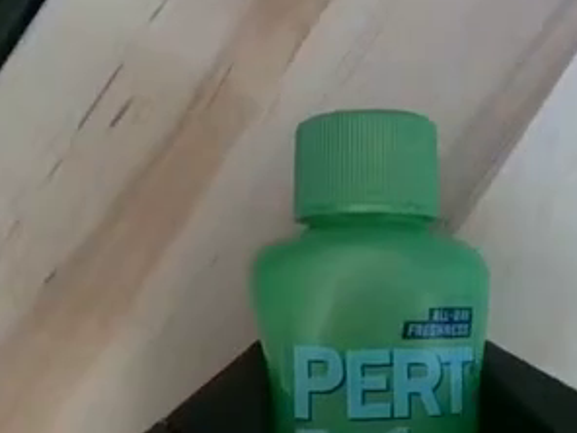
With image rows numbered from the top starting at zero, is the row number of the bright green mini bottle at pixel (371, 285) larger than that of the cap at pixel (367, 149)? Answer: Yes.
With y measured downward from the top of the image, whose center has the higher y number, the cap at pixel (367, 149) or the bright green mini bottle at pixel (371, 285)? Answer: The bright green mini bottle.
